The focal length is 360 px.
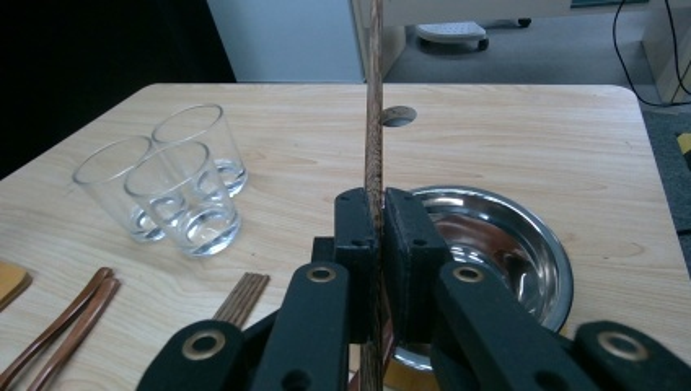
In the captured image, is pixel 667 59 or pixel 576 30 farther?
pixel 576 30

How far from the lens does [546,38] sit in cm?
177.8

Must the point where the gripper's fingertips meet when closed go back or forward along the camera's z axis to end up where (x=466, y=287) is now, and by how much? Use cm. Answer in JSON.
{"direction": "back", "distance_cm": 4.6}

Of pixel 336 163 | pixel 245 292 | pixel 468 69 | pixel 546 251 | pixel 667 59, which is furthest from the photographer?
pixel 468 69

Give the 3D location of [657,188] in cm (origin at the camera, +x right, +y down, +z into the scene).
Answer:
(25.3, -0.6, 28.3)

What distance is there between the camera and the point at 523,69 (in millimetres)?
1607

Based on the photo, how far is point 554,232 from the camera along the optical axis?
0.27m

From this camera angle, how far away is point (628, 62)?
1.49 meters

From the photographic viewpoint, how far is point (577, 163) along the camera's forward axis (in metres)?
0.32

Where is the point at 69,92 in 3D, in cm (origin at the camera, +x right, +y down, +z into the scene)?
(-101.8, -38.3, 130.0)

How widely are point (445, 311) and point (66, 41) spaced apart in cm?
169.0

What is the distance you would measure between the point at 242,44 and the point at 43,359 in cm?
175.2

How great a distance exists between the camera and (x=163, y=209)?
0.28 metres

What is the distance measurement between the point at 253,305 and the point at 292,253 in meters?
0.06

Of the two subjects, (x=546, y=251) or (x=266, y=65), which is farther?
(x=266, y=65)

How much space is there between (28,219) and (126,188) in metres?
0.27

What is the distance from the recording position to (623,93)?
383 mm

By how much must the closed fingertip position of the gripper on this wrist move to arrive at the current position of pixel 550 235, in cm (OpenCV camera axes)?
(11.5, 1.8, 10.0)

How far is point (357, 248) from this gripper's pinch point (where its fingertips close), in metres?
0.04

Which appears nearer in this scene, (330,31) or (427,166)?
(427,166)

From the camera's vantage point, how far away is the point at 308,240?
317 mm

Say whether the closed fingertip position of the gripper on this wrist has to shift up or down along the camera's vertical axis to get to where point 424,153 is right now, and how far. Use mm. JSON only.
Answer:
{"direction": "up", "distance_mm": 50}

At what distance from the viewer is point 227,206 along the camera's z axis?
323mm

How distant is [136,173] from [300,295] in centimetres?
30.2

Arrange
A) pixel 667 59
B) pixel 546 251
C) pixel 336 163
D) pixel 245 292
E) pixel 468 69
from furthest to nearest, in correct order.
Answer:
pixel 468 69 > pixel 667 59 > pixel 336 163 > pixel 245 292 > pixel 546 251

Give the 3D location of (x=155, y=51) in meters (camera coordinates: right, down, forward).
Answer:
(-0.832, -0.636, 1.550)

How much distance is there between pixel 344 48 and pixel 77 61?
1.06 m
